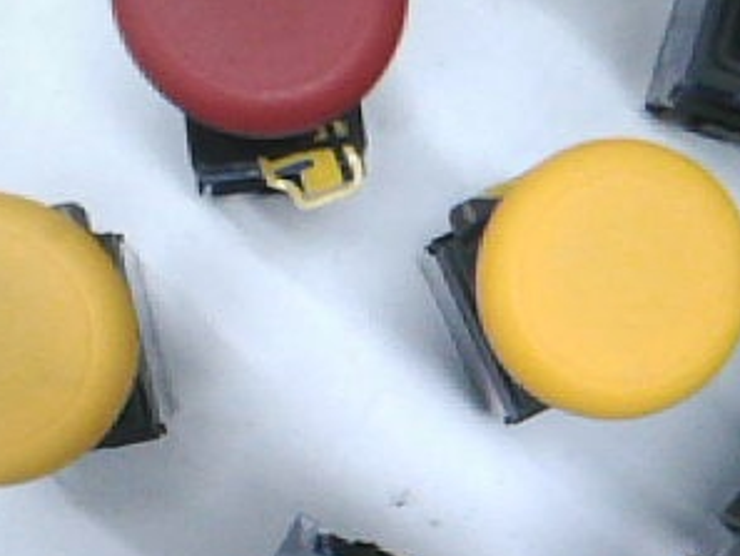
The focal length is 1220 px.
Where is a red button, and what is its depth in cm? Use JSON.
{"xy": [260, 21], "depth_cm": 15.9}
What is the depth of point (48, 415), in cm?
15.9
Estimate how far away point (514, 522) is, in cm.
24.3
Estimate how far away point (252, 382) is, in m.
0.24
